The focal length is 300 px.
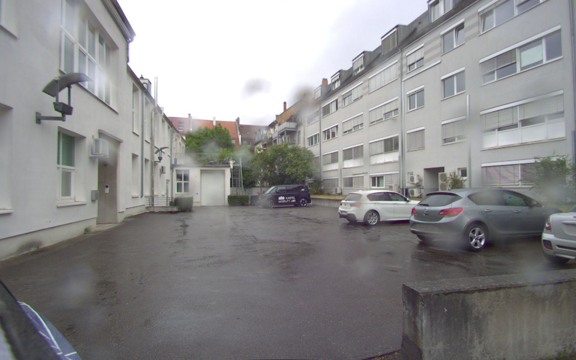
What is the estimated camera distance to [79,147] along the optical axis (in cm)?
973

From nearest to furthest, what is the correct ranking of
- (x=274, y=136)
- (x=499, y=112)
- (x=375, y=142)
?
1. (x=499, y=112)
2. (x=375, y=142)
3. (x=274, y=136)

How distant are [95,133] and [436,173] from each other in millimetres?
21792

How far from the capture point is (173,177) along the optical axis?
1158 inches

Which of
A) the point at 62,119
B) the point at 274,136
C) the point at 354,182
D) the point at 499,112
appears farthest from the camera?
the point at 274,136

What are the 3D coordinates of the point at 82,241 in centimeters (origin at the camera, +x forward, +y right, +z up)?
(835, -560, -169)

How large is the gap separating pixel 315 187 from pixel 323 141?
6673 millimetres

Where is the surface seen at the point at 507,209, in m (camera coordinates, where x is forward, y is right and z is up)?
(7.19, 5.39, -0.72)

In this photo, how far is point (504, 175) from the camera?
656 inches

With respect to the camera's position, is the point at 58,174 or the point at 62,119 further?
the point at 58,174

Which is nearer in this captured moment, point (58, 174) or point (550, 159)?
point (58, 174)

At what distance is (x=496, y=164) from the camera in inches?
668

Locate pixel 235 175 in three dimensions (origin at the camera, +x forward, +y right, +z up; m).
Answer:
(41.98, -6.71, 0.46)

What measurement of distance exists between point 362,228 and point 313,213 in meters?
7.43

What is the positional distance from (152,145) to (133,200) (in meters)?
5.14

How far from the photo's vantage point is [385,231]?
1218cm

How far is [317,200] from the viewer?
2714cm

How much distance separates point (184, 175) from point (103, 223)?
2070 cm

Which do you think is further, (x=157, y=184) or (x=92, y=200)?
(x=157, y=184)

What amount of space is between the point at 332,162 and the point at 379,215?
24.4m

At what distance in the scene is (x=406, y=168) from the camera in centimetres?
2384

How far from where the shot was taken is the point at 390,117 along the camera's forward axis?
2507cm

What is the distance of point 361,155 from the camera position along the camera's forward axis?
1188 inches
